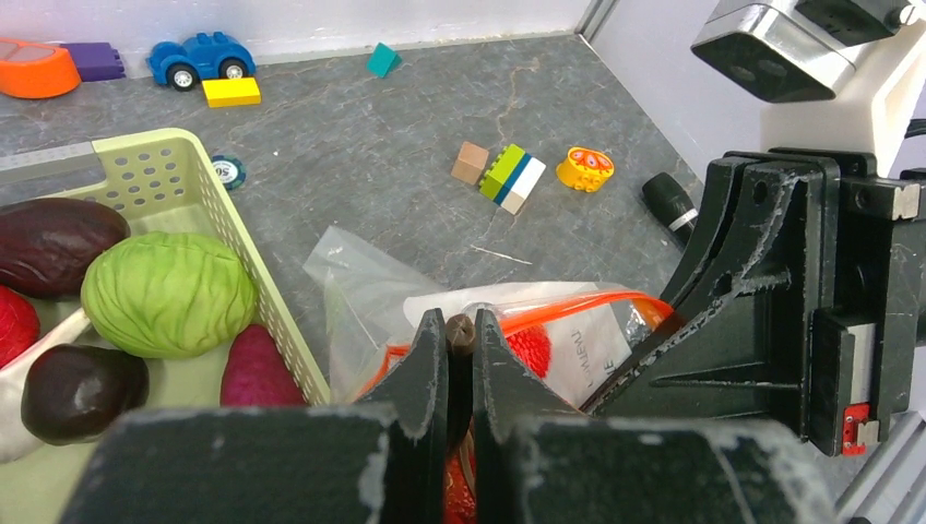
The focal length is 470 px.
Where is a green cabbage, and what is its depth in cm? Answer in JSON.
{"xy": [168, 294], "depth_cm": 28.3}
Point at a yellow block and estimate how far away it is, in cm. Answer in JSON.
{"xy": [233, 92], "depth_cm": 47.4}
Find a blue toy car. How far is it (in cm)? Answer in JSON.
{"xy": [210, 57], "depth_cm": 47.3}
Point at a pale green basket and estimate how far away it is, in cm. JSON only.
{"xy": [162, 188], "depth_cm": 38.0}
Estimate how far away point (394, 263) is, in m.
0.450
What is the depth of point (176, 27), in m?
0.473
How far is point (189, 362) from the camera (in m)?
0.353
